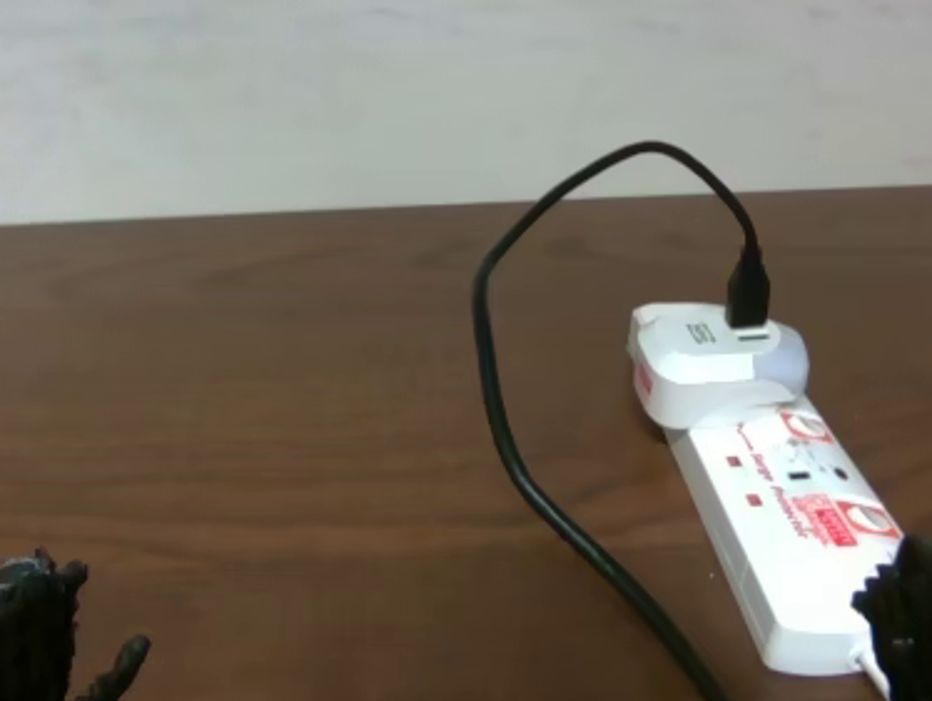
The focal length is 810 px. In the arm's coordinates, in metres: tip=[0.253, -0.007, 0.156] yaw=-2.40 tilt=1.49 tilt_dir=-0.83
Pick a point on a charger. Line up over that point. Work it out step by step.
Charger: pixel (489, 348)
Spot straight below the gripper: below the picture
Gap right in the picture ≈ 0.010 m
Gap up in the picture ≈ 0.316 m
Picture right, in the arm's axes = (cos(yaw), sin(yaw)) = (cos(-2.40), sin(-2.40)) = (-0.737, -0.675)
Picture up, in the arm's axes = (-sin(yaw), cos(yaw)) = (0.675, -0.737)
Move = gap right * picture right + gap up * picture up = 0.010 * (-0.737, -0.675) + 0.316 * (0.675, -0.737) = (0.206, -0.240) m
Goal = tip + move = (0.253, -0.007) + (0.206, -0.240) = (0.459, -0.247) m
Distance to move = sqrt(0.206^2 + (-0.240)^2) = 0.316 m
Already lined up (within 0.02 m)? 0.316 >= 0.02, so no
